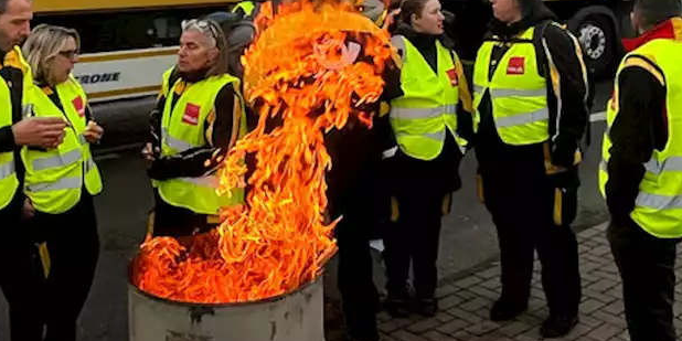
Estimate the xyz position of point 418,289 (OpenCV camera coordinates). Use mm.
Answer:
(457, 703, 5554)

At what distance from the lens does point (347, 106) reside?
13.5 ft

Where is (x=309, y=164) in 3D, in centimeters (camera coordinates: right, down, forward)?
(-12, -2, 362)

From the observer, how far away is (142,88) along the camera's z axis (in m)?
9.99

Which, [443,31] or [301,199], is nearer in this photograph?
[301,199]

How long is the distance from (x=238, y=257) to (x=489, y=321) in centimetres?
249

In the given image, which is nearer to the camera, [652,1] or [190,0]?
[652,1]

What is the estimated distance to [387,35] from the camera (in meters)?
4.78

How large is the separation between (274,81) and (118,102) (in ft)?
24.4

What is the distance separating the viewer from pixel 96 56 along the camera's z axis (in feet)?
31.2

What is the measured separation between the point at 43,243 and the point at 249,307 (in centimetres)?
178

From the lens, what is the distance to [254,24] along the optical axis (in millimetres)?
4961

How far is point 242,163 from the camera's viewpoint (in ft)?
12.6

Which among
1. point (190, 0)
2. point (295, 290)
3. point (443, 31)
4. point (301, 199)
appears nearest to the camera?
point (295, 290)

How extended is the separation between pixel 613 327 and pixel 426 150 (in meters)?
1.49

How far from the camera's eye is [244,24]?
530 centimetres

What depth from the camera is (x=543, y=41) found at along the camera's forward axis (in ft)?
16.0

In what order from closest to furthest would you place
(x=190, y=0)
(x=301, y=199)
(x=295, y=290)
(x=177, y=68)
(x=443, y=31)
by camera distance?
(x=295, y=290)
(x=301, y=199)
(x=177, y=68)
(x=443, y=31)
(x=190, y=0)

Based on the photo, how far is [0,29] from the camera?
12.3ft

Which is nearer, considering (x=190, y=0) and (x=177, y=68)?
(x=177, y=68)

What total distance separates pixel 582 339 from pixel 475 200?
2932 mm

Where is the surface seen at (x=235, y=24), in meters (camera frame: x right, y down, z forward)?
(-0.61, -0.85, 5.37)

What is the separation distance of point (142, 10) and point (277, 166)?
665 centimetres
